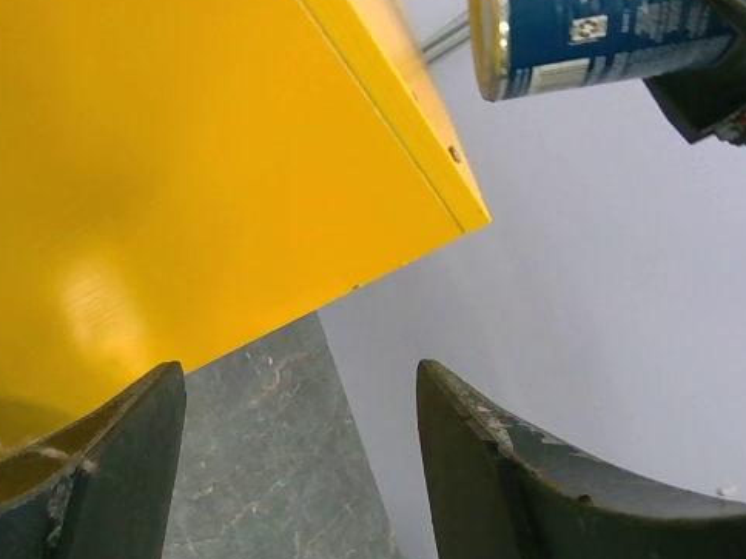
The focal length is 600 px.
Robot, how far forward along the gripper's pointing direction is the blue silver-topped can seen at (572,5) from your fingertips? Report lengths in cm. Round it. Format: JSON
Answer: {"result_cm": 18}
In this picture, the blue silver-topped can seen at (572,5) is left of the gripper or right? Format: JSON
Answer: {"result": "right"}
